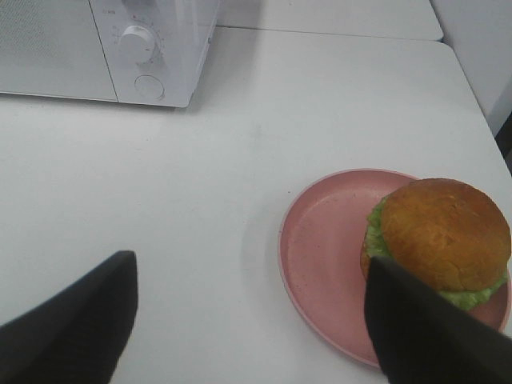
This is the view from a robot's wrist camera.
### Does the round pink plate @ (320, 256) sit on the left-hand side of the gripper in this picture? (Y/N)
N

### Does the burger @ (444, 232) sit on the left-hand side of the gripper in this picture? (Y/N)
N

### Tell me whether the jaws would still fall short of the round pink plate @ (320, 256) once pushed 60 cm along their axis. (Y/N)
N

